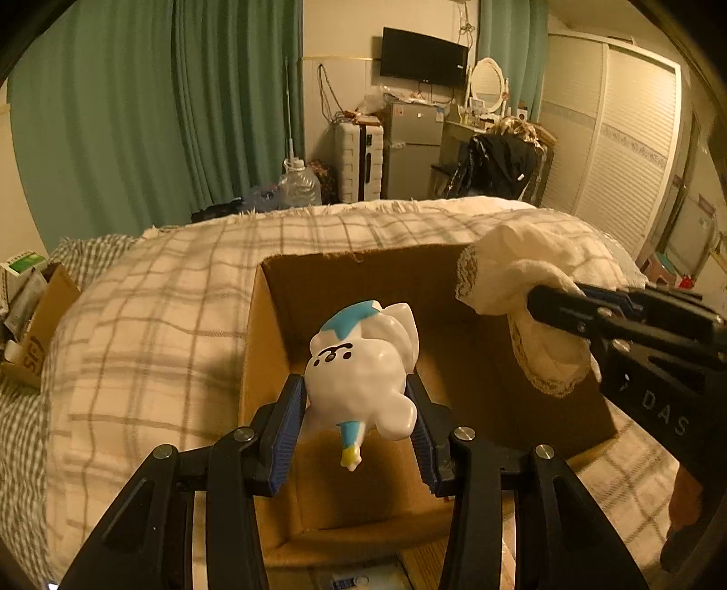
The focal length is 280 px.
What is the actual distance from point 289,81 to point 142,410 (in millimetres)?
2227

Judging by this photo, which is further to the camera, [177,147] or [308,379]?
[177,147]

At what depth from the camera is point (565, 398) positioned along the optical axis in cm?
15.7

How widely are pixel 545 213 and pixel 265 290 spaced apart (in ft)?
1.51

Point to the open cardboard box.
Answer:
[273,318]

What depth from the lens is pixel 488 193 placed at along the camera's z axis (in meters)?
1.20

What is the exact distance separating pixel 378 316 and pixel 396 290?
4.56 inches

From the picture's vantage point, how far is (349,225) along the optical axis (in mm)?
402

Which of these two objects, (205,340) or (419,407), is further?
(205,340)

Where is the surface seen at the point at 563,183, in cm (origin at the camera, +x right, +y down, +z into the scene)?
(193.6, -116.9, 182.8)

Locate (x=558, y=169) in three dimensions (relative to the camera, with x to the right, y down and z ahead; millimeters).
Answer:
(1913, -1308, 1823)

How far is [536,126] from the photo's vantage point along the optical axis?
1681 mm

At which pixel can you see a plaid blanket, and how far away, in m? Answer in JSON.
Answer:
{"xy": [159, 309], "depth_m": 0.238}

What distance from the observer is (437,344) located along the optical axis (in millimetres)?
269

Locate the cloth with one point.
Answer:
(514, 282)

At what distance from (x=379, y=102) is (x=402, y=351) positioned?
6.981ft

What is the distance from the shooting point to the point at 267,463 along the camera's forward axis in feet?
0.22

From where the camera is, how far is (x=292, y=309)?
0.23 m

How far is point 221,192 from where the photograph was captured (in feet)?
6.34

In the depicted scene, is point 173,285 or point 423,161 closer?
point 173,285
